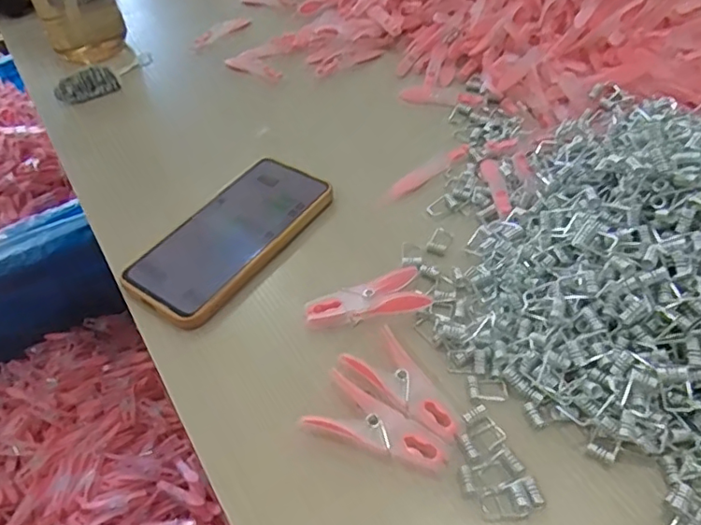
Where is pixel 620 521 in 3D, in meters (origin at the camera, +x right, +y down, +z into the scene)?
(0.132, 0.127, 0.281)

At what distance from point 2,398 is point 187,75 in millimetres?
637

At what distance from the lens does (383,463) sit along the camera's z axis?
30.3 cm

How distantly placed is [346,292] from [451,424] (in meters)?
0.11

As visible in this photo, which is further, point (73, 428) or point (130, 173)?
point (73, 428)

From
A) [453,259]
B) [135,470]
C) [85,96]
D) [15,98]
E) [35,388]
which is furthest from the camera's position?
[15,98]

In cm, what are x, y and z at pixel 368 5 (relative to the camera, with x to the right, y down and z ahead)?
(2.0, -28.3, 63.2)

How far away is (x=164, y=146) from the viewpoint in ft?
2.08

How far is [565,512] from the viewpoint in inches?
11.15

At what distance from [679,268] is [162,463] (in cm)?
71.8

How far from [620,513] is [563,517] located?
1.14 inches

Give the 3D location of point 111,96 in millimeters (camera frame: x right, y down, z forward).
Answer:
(-238, -165, 573)

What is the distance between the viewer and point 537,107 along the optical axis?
0.49 metres

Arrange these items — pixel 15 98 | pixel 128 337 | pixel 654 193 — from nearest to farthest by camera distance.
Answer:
pixel 654 193 < pixel 128 337 < pixel 15 98

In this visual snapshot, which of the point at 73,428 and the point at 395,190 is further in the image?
the point at 73,428

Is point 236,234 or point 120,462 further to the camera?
point 120,462

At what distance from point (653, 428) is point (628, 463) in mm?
22

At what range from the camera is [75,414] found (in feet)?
2.91

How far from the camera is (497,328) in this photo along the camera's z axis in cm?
34.5

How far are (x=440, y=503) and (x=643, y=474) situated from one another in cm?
10.5

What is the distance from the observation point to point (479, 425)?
31.3cm

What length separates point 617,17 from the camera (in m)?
0.51

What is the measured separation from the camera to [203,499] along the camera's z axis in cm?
76.4
